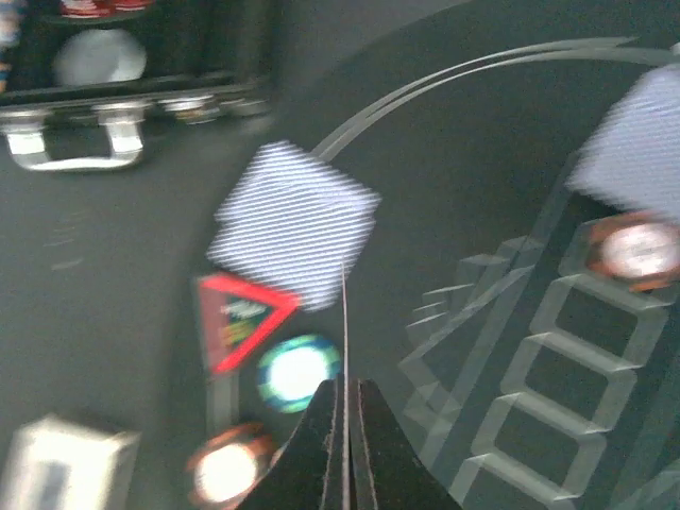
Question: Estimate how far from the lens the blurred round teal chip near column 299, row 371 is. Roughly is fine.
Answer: ~0.24 m

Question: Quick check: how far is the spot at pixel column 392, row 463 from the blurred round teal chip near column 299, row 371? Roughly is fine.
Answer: ~0.18 m

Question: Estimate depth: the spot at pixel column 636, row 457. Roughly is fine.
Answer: ~0.20 m

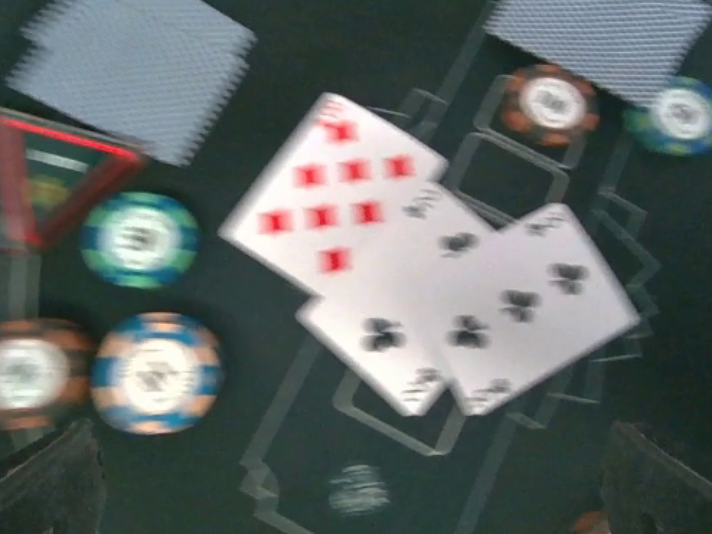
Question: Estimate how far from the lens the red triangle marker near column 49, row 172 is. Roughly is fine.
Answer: ~0.24 m

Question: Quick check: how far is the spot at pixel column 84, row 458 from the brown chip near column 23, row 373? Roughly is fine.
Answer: ~0.14 m

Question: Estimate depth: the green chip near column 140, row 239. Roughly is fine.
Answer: ~0.23 m

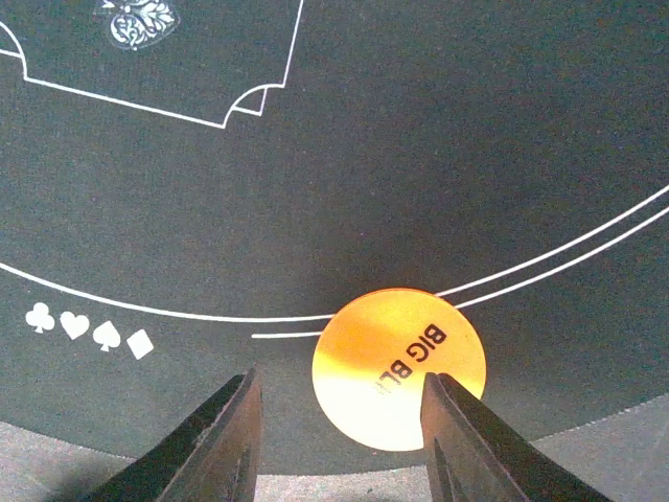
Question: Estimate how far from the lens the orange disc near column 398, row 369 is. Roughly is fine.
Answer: ~0.11 m

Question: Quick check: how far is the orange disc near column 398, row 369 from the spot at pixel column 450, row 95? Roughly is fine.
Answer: ~0.08 m

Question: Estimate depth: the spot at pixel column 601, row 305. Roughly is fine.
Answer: ~0.11 m

